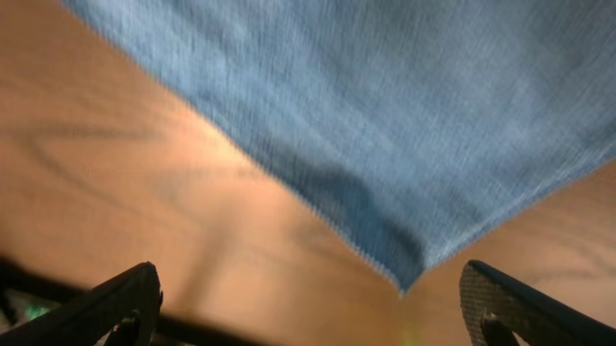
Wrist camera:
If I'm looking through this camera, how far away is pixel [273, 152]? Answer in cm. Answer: Roughly 17.2 cm.
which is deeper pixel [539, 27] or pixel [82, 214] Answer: Pixel [82, 214].
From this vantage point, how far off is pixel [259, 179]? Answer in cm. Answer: Roughly 18.8 cm.
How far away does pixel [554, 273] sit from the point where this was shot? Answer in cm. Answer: Roughly 19.1 cm.
